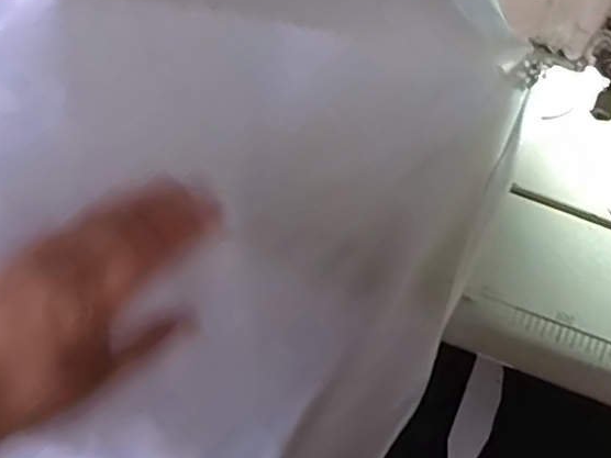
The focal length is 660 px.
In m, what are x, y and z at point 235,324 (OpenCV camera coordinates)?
(-0.041, 0.060, 0.428)

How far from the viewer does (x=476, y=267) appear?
0.419 meters

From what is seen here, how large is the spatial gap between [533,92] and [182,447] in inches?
12.78

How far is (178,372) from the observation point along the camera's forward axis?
1.401 ft

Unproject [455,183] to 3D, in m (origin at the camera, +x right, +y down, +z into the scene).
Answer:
(0.098, -0.029, 0.423)

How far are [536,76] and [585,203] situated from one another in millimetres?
95

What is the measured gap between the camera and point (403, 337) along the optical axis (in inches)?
16.54

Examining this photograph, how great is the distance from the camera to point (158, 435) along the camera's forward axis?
0.428m

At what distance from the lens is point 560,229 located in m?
0.418

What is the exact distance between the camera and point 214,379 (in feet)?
1.407

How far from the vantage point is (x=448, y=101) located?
41.9cm

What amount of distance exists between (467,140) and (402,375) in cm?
15.8

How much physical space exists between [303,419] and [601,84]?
1.001ft

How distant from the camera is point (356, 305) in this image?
0.427 metres

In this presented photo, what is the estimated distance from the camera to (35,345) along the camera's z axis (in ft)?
1.121

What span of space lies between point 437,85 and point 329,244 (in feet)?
0.399

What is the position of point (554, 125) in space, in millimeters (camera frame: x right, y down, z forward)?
(171, -71, 436)

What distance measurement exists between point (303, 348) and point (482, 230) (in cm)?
13.9
